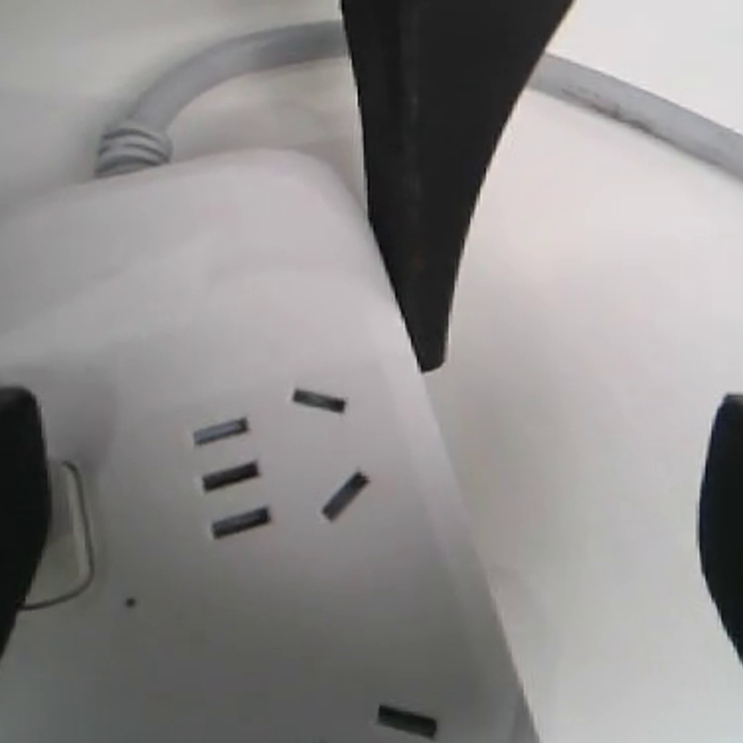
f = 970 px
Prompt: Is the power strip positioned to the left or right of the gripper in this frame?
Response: left

